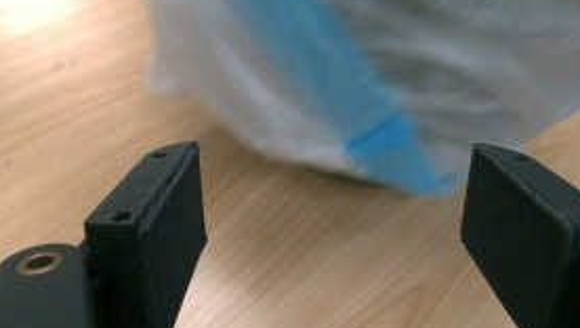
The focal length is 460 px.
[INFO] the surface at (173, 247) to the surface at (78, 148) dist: 8in
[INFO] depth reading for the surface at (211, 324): 9in
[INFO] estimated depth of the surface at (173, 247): 4in
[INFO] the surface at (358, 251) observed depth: 10in
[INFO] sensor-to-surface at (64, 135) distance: 11in
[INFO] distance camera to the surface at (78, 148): 11in
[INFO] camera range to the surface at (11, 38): 12in
